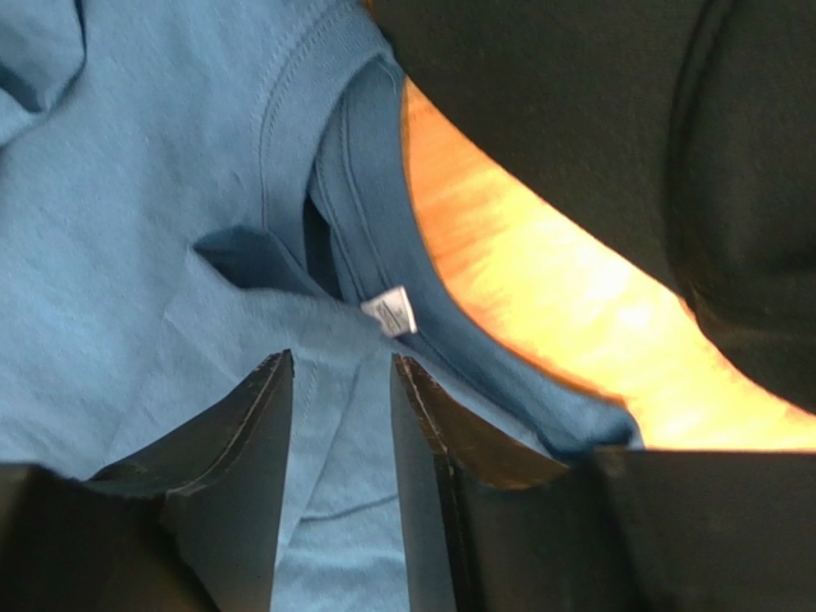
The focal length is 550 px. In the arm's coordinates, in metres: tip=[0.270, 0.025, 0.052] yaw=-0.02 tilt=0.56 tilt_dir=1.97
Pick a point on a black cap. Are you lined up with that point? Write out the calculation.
Black cap: at (774, 191)
Spot straight below the gripper: (352, 344)
Gap right in the image ≈ 0.091 m
Gap up in the image ≈ 0.051 m
Image right, in the arm's axes = (cos(yaw), sin(yaw)) = (cos(-0.02), sin(-0.02)) = (1.000, -0.020)
Image up, in the arm's axes = (-sin(yaw), cos(yaw)) = (0.020, 1.000)
Move = gap right × image right + gap up × image up = 0.091 × (1.000, -0.020) + 0.051 × (0.020, 1.000) = (0.092, 0.049) m
Goal = tip + move = (0.270, 0.025) + (0.092, 0.049) = (0.362, 0.074) m
Distance to move = √(0.092² + 0.049²) = 0.104 m
Lined up (within 0.02 m)? 0.104 ≥ 0.02, so no
